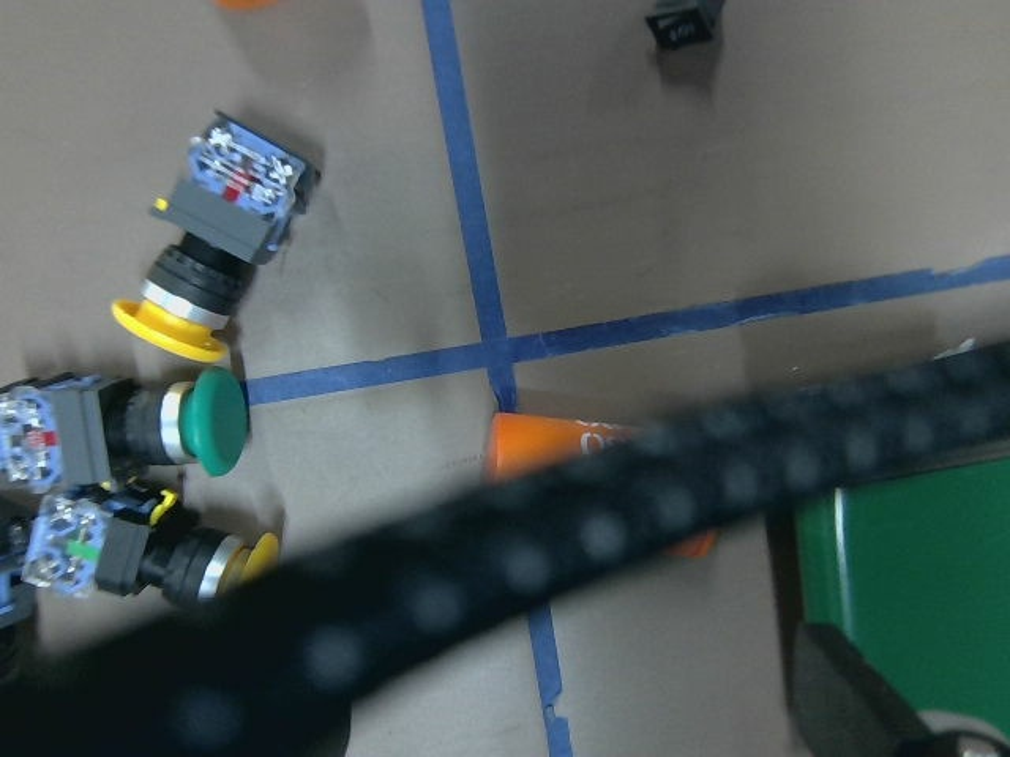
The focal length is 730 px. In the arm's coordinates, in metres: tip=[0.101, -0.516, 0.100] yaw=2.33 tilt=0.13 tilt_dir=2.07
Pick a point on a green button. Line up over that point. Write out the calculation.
Green button: at (215, 413)
Where the gripper would land: (500, 478)
Offset right in the image ≈ -0.099 m
Offset up in the image ≈ 0.035 m
Image right, in the arm's axes = (cos(yaw), sin(yaw)) = (cos(2.33), sin(2.33)) = (-0.688, 0.725)
Image up, in the arm's axes = (-sin(yaw), cos(yaw)) = (-0.725, -0.688)
Move = offset right * image right + offset up * image up = -0.099 * (-0.688, 0.725) + 0.035 * (-0.725, -0.688) = (0.043, -0.096) m
Goal = tip + move = (0.101, -0.516) + (0.043, -0.096) = (0.144, -0.612) m
Distance to move = sqrt(0.043^2 + (-0.096)^2) = 0.105 m
Already lined up (within 0.02 m)? 0.105 >= 0.02, so no
